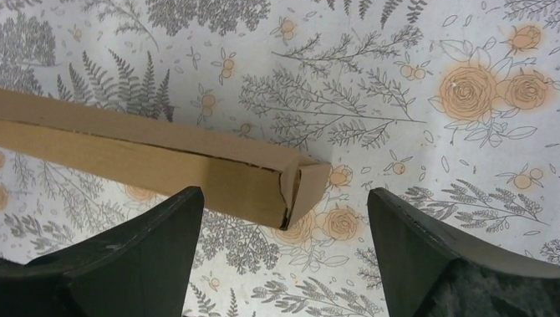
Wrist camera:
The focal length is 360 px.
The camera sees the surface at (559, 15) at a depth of 25.6 centimetres.
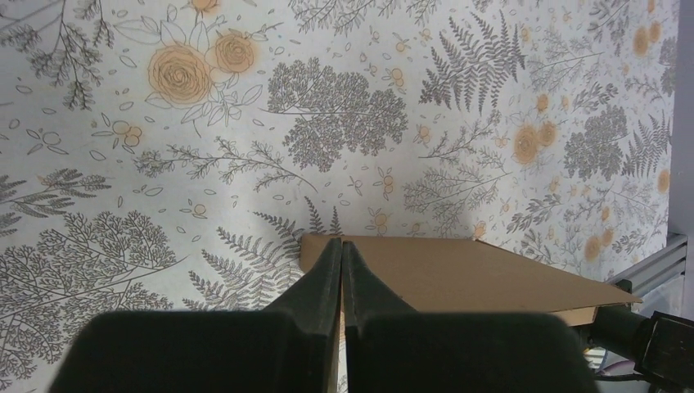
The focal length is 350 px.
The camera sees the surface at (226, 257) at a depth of 26.7 centimetres.
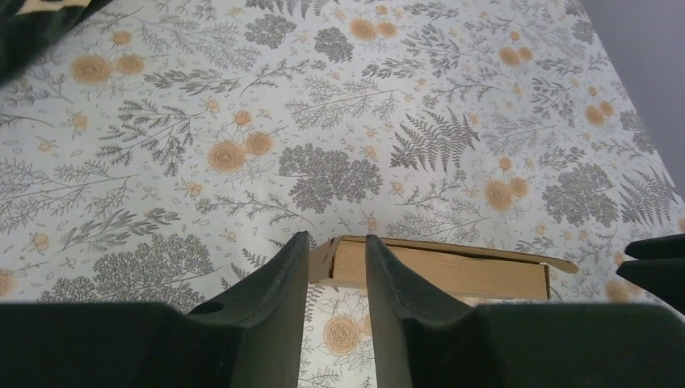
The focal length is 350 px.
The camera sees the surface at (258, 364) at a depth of 6.6 centimetres.
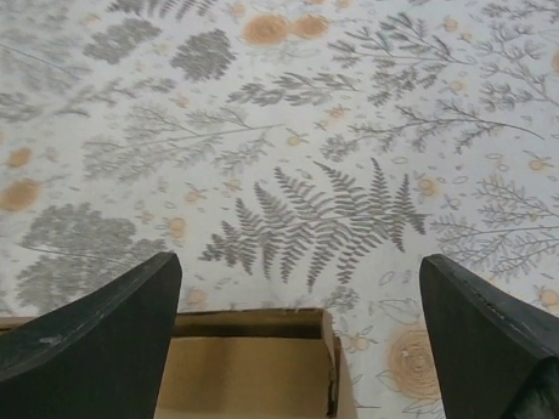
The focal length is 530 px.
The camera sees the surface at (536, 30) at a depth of 41.9 centimetres.
